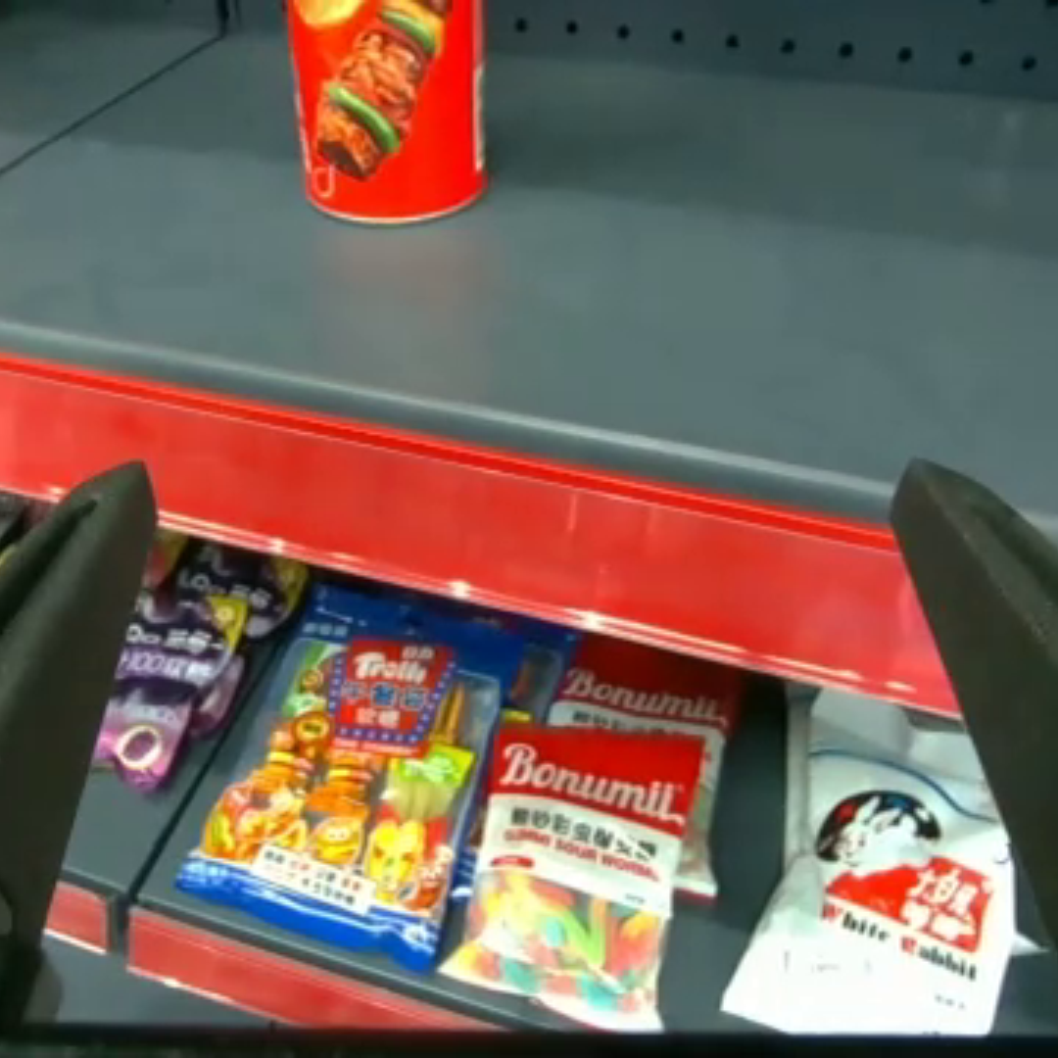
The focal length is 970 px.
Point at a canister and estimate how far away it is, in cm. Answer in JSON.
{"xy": [386, 110], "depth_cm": 30.0}
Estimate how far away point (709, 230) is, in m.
0.324
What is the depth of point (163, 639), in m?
0.719
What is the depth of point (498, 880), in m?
0.565
